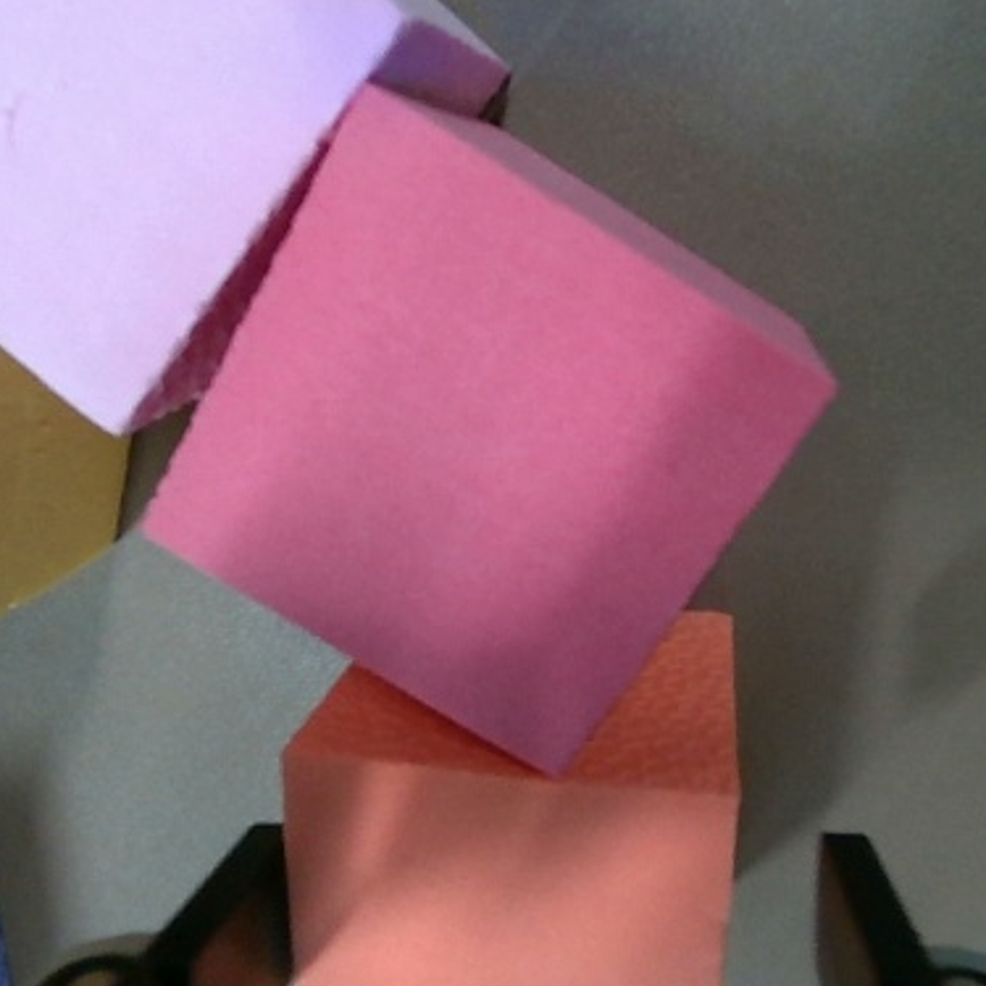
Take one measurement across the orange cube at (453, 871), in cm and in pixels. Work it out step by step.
True size ≈ 5.9 cm
Opposite edges: (287, 871), (732, 871)
Size in pixels = 732 - 287 = 445 px
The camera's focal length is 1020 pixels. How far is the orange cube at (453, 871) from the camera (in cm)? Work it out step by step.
Depth = focal length × true size / size in pixels = 1020 × 5.9 / 445 = 13.5 cm
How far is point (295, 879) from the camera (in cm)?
13.6
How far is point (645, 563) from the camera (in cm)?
11.8
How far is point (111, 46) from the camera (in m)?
0.105
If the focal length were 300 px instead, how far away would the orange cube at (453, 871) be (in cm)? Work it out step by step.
Depth = focal length × true size / size in pixels = 300 × 5.9 / 445 = 4.0 cm
